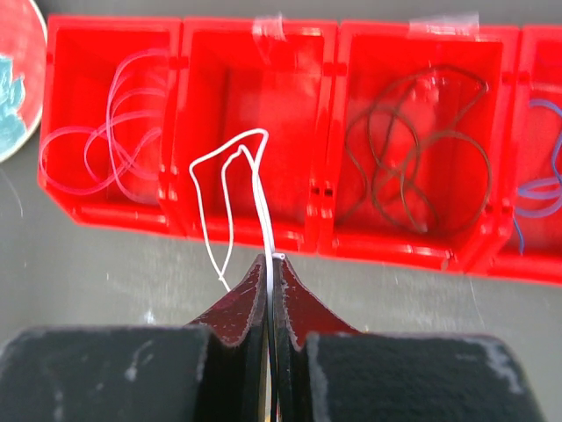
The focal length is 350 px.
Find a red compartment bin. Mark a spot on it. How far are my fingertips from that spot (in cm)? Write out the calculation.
Where the fingertips would meet: pixel (272, 260), depth ~ 14.9 cm
Red compartment bin: pixel (435, 90), depth ~ 30.7 cm
Forward = object depth - fingertip depth = 30.7 - 14.9 = 15.8 cm
Right of the fingertips ~ 14.3 cm
Down from the fingertips ~ -13.1 cm
Distance = sqrt(forward**2 + right**2 + down**2) = sqrt(15.8**2 + 14.3**2 + (-13.1)**2) = 25.0 cm
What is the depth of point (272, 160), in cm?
33.4
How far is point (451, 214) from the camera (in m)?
0.29
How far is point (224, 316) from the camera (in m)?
0.08
